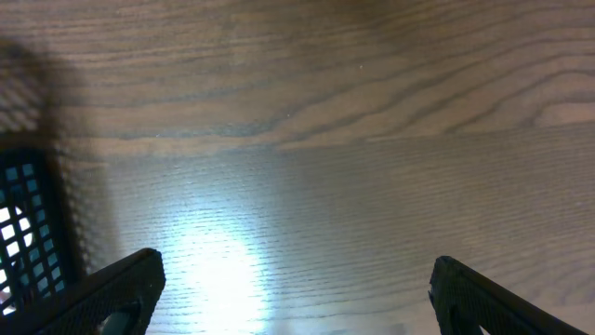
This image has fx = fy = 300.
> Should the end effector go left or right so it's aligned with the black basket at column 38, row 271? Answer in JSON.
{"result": "left"}
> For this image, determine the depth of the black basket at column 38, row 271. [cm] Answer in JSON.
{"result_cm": 22.1}
